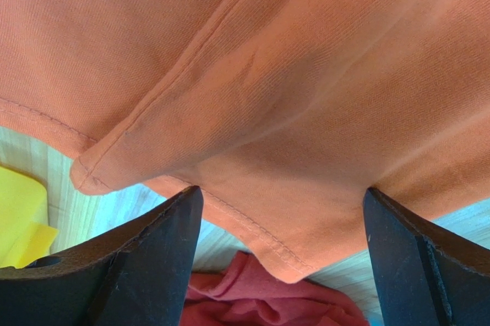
Lateral shift needed to align the end effector with the orange t-shirt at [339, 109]? No need to be exact.
Answer:
19 millimetres to the right.
Estimate the camera's range to the orange t-shirt. No need to be exact.
Answer:
117 millimetres.
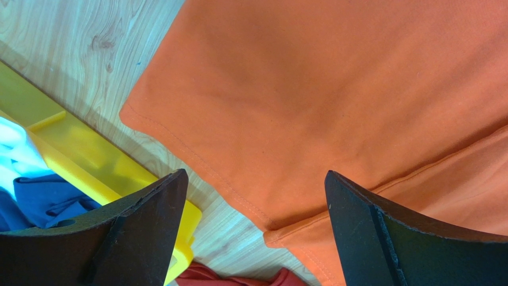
Lateral shift needed to align the end effector with the orange cloth at [291, 89]? No need to be exact.
Answer:
25 millimetres to the right.
Estimate the camera's range to the orange cloth at [291, 89]. No need to be exact.
Answer:
188 millimetres.
